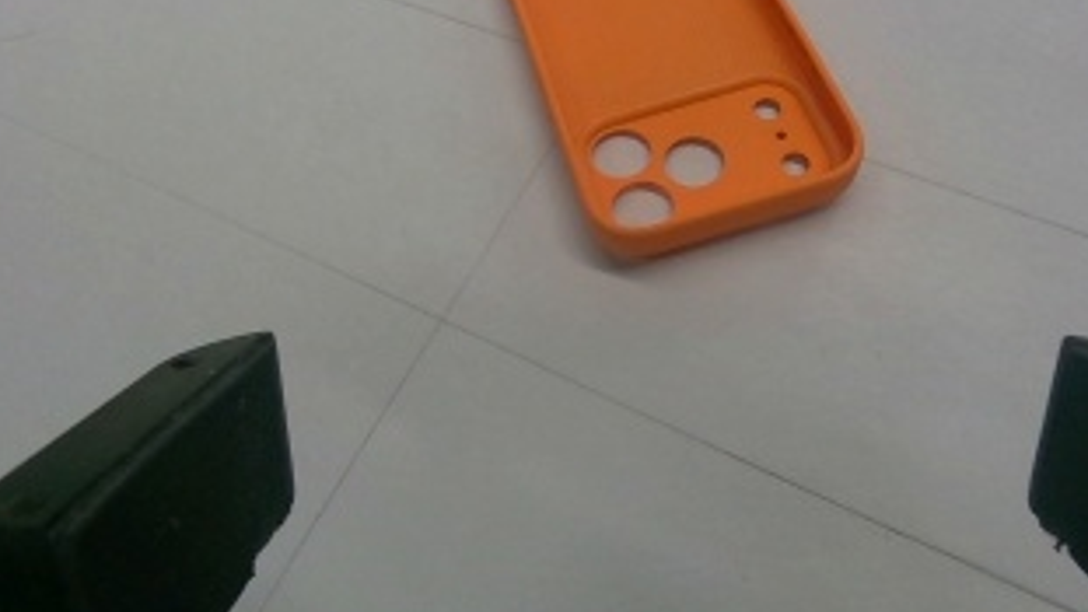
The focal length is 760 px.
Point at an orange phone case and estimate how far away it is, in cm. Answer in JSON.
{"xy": [708, 134], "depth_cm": 21.9}
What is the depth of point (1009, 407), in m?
0.181
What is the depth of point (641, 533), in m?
0.177
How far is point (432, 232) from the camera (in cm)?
21.6
